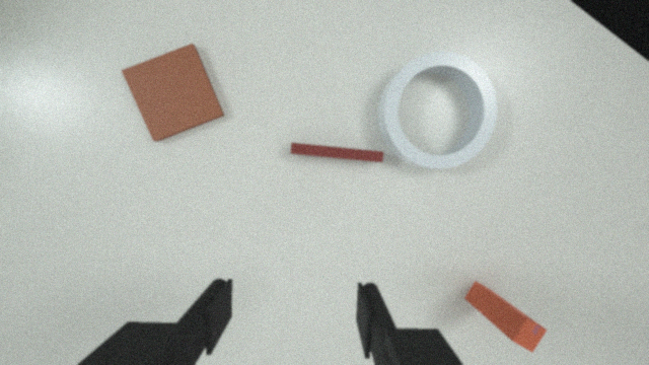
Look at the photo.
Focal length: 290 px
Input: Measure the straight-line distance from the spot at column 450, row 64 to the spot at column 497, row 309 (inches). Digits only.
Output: 8.4
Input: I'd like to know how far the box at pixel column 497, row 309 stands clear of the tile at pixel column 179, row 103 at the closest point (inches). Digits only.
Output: 11.3
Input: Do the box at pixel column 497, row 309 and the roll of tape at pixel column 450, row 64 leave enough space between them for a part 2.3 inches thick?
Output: yes
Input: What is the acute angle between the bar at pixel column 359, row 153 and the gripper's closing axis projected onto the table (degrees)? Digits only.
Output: 3
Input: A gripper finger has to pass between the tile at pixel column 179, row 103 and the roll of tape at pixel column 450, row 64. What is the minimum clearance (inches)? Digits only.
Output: 5.5
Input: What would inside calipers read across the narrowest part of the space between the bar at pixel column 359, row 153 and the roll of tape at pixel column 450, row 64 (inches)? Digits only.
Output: 0.4
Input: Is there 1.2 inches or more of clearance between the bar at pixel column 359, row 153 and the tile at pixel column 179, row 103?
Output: yes
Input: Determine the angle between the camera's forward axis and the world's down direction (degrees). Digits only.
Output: 6
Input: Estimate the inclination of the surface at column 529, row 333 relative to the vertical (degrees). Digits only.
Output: 90
